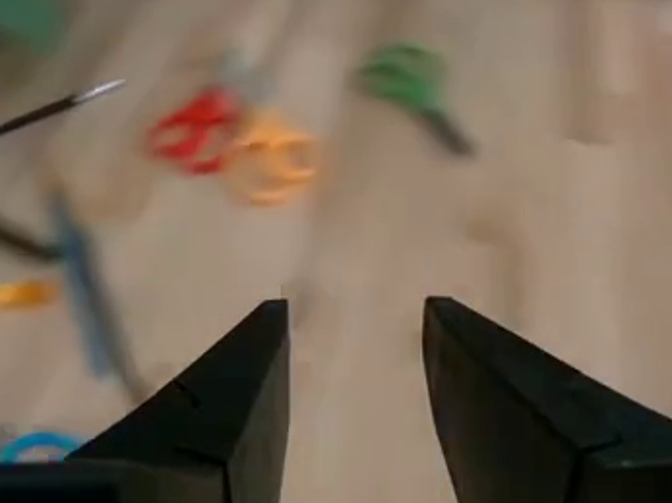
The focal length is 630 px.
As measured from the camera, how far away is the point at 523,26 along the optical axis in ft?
1.600

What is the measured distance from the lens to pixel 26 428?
0.309 m

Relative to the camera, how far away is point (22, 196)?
1.263 ft

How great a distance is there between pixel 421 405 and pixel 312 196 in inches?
5.62

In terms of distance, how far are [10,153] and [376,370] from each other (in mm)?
276

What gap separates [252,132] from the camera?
1.324 ft

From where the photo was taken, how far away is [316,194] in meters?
0.390

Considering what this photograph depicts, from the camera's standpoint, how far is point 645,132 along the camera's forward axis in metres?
0.418

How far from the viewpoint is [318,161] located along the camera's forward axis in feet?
1.321

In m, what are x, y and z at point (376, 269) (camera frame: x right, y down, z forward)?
(0.022, 0.010, 0.356)

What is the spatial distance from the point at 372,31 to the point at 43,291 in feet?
0.986

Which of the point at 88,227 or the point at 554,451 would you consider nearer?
the point at 554,451

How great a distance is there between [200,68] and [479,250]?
0.789 feet

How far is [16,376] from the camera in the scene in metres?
0.324

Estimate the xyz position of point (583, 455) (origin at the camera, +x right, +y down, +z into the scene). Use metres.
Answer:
(0.023, 0.019, 0.060)

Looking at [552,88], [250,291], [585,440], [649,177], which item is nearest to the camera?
[585,440]

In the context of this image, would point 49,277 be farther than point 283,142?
No

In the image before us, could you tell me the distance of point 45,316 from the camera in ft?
1.126

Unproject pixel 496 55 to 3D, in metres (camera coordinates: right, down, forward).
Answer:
(0.117, -0.145, 0.466)

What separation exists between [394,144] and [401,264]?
3.69 inches

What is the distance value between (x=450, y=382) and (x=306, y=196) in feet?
0.991

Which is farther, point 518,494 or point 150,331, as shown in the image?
point 150,331

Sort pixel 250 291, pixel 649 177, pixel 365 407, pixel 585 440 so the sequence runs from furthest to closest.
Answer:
pixel 649 177, pixel 250 291, pixel 365 407, pixel 585 440
